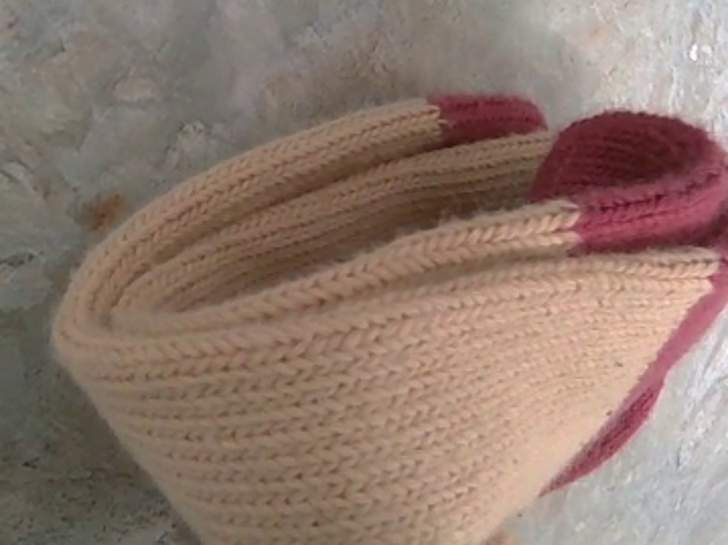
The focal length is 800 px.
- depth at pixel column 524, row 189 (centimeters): 10.5
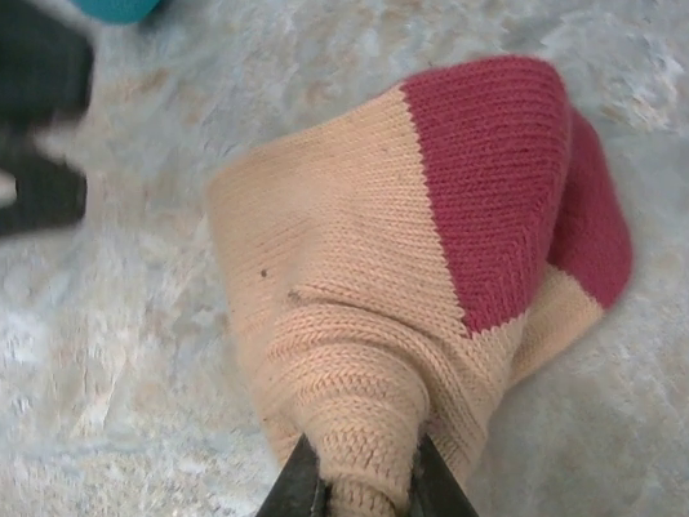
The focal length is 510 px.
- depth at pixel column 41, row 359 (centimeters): 16.8
